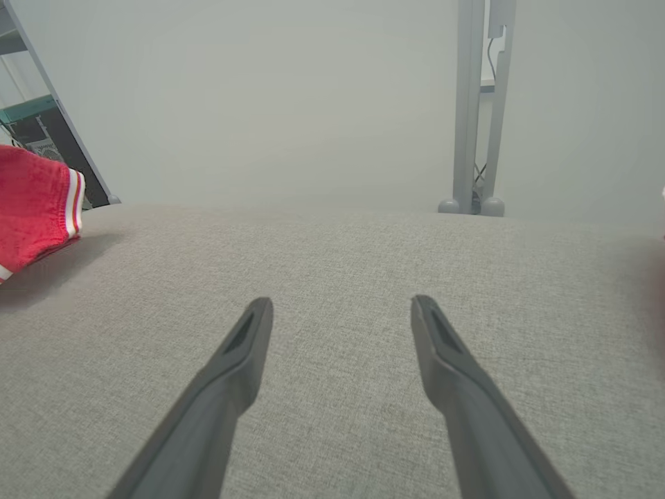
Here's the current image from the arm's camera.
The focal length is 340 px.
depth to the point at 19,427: 19.9 centimeters
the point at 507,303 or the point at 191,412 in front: The point at 191,412
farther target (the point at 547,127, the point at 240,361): The point at 547,127
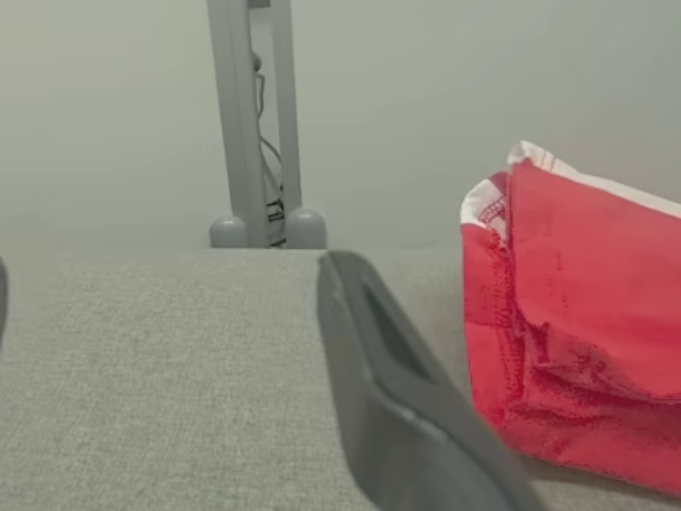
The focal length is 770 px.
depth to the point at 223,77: 71.3 centimeters
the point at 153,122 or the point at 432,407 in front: The point at 432,407
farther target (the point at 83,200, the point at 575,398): The point at 83,200
